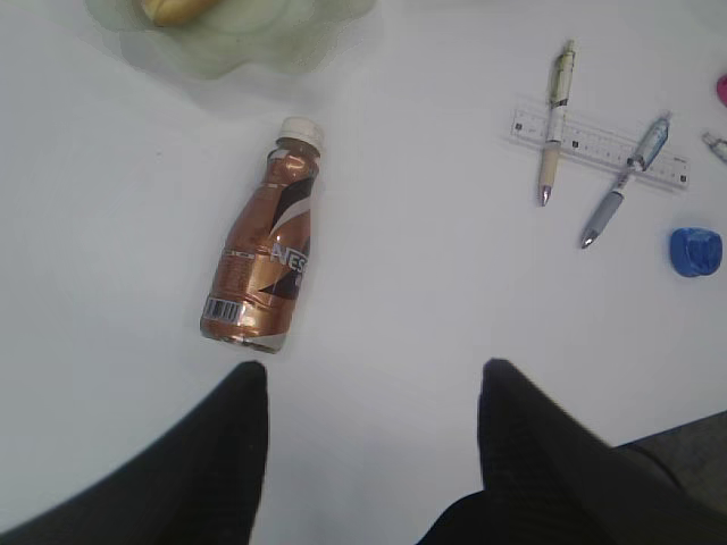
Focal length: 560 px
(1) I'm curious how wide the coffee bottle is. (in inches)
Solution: 2 inches
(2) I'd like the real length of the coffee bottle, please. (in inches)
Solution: 6 inches
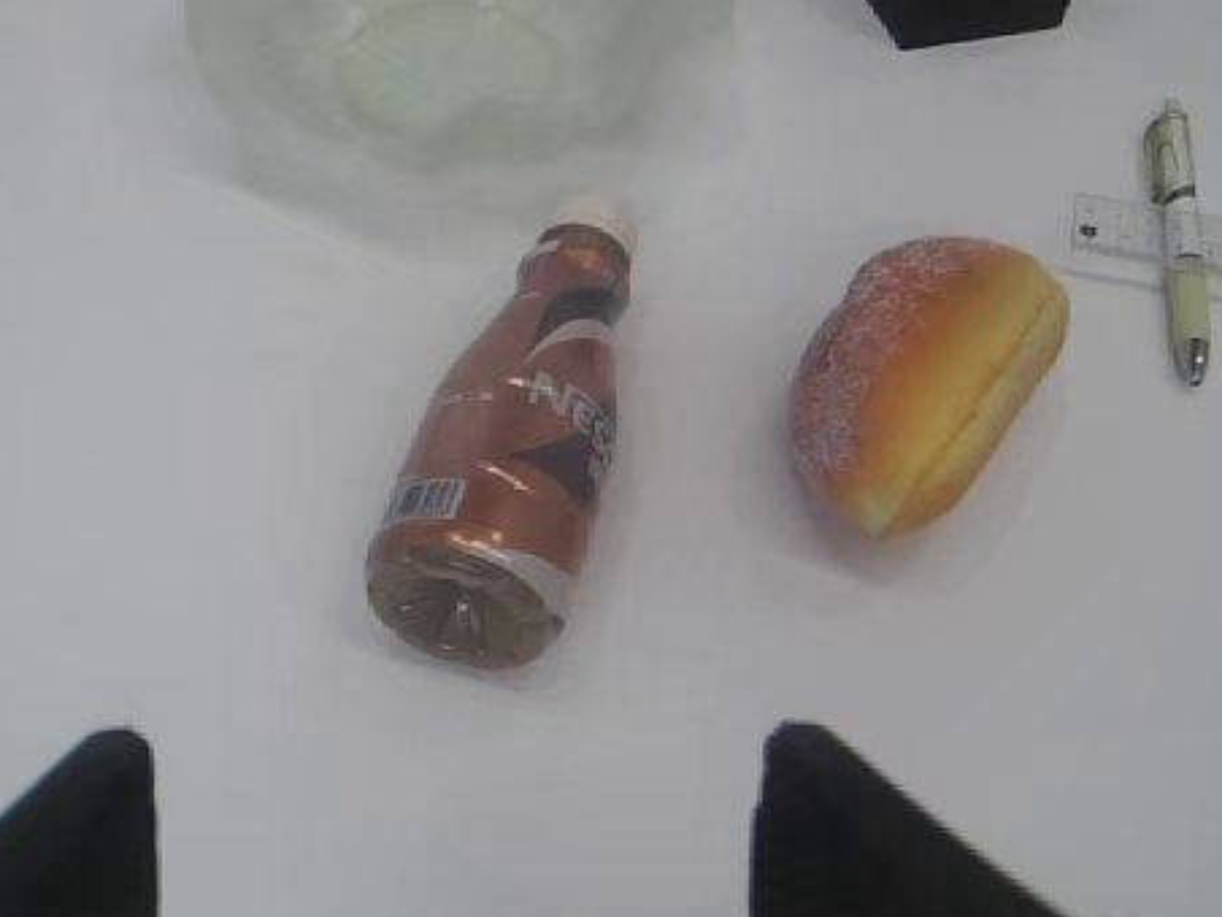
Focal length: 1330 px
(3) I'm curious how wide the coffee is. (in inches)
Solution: 2 inches
